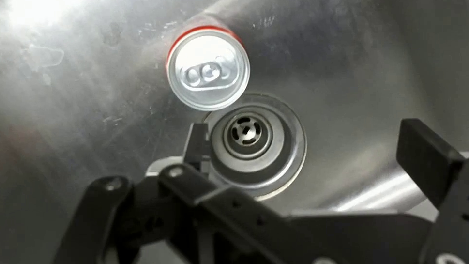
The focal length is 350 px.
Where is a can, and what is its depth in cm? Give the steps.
Location: (208, 66)
Opposite edges: (175, 38), (240, 96)
Apparent span = sqrt((240 - 175)^2 + (96 - 38)^2) = 87 px
Real span ≈ 5.7 cm
Depth = focal length * real span / apparent span = 350 * 5.7 / 87 = 22.9 cm
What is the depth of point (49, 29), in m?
0.312
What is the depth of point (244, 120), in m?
0.375
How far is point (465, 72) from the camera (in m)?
0.265
